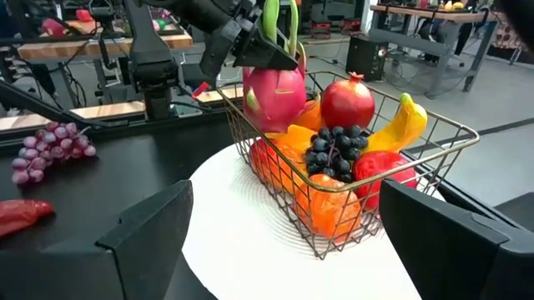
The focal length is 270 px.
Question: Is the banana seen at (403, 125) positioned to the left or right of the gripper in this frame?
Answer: right

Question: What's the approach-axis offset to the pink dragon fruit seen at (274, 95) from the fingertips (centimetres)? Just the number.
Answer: 23.3

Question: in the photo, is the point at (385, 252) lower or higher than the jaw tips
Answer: lower

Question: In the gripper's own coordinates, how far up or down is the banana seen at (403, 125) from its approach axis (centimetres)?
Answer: down 3.4

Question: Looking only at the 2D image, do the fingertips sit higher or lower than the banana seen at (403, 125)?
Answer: lower

